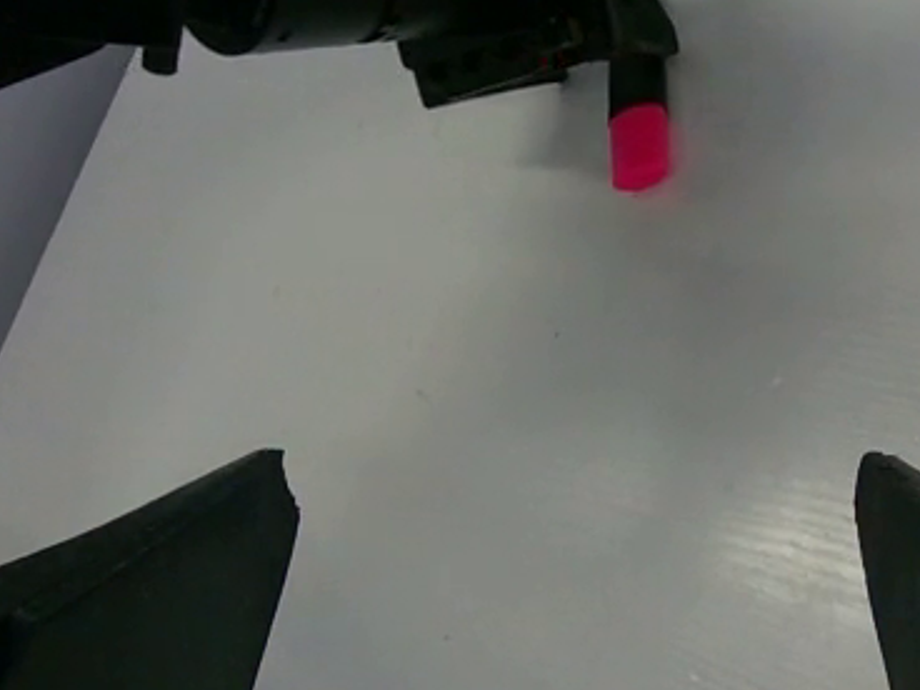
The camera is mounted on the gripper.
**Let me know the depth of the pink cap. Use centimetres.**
42.0 cm

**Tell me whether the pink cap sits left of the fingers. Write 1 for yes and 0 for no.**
0

